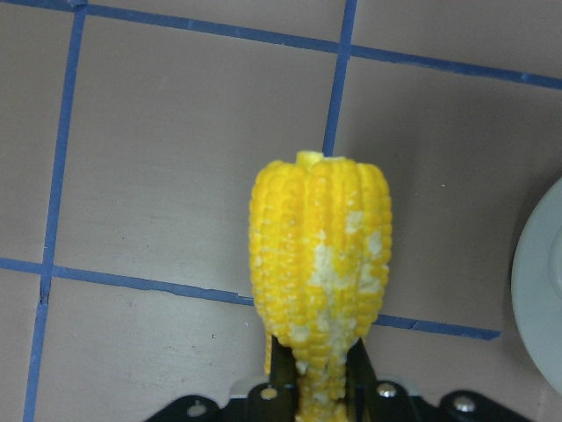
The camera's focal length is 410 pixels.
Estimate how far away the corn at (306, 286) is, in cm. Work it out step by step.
True size ≈ 4.4 cm
Opposite edges: (253, 286), (384, 286)
Size in the image = 384 − 253 = 131 px
Depth = focal length × true size / size in the image = 410 × 4.4 / 131 = 13.8 cm
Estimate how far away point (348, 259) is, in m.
0.128
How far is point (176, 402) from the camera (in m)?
0.110
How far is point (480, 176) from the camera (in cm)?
37.2
